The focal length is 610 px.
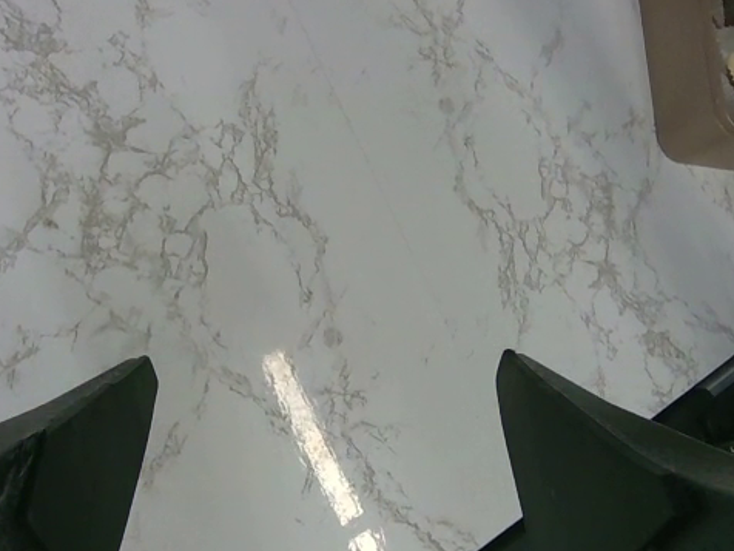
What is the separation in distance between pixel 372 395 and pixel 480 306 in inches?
4.10

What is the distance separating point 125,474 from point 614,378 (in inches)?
16.44

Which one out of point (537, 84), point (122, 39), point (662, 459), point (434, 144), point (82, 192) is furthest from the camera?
point (537, 84)

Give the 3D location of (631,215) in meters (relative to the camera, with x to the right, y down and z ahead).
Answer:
(0.214, -0.048, 0.504)

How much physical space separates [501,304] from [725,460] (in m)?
0.355

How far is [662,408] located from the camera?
1.573 feet

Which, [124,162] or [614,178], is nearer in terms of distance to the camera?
[124,162]

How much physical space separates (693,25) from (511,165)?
0.200 m

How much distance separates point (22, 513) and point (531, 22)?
1.684 feet

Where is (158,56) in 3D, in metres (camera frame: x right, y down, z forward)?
(-0.129, -0.135, 0.369)

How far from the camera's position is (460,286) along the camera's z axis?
425 mm

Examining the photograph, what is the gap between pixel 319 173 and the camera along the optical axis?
0.398 meters

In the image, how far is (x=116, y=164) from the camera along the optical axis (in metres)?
0.346

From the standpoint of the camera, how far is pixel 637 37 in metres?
0.547

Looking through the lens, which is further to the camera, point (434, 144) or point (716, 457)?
point (434, 144)

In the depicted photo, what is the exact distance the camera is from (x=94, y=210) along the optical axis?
0.337m

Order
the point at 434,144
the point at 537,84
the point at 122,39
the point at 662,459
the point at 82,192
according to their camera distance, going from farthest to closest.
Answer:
the point at 537,84 > the point at 434,144 > the point at 122,39 > the point at 82,192 > the point at 662,459

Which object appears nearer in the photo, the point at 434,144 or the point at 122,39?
the point at 122,39

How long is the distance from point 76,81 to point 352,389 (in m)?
0.248

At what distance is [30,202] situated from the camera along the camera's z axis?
323mm

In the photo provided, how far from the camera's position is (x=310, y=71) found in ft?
1.344

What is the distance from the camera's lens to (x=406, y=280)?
40.9cm

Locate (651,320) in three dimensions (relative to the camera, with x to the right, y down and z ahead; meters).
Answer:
(0.226, 0.036, 0.492)
